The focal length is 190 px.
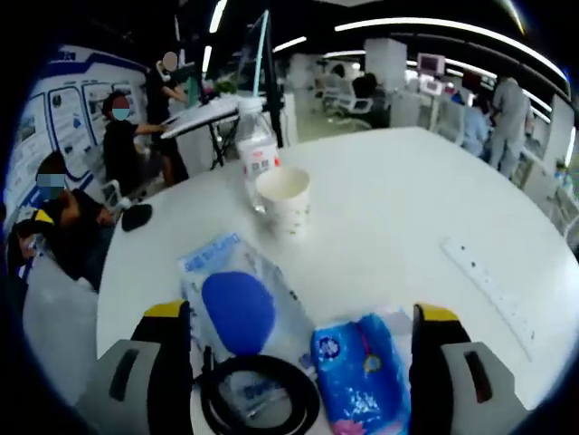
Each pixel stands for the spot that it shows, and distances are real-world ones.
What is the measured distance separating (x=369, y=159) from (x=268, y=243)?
13.07 inches

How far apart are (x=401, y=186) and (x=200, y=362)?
0.431 metres

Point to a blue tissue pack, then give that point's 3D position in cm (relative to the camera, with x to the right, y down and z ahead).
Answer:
(355, 372), at (4.8, 12.8, 12.0)

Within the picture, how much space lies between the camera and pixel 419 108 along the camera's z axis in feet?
7.551

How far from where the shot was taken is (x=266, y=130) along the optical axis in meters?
0.235

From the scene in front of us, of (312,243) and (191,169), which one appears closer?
(312,243)

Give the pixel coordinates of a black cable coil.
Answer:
(260, 399)

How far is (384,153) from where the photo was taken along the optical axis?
1.509 feet

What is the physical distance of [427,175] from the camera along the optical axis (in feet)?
1.228

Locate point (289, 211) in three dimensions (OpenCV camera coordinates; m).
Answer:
(-0.011, -0.011, 0.219)

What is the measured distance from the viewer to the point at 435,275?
0.198 metres

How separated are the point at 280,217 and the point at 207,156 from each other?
1.625 meters

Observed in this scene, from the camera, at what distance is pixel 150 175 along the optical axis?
1.223 metres

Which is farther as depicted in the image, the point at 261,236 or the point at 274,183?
the point at 261,236

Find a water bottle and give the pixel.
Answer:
[255, 150]

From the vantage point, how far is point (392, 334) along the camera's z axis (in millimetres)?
114

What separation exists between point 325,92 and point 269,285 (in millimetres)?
3770

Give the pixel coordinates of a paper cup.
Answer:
[284, 198]

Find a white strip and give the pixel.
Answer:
(488, 281)

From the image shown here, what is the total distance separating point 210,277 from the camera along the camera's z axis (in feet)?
0.702

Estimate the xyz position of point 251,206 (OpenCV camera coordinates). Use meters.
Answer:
(-0.083, -0.026, 0.328)

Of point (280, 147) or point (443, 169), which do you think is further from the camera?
point (280, 147)
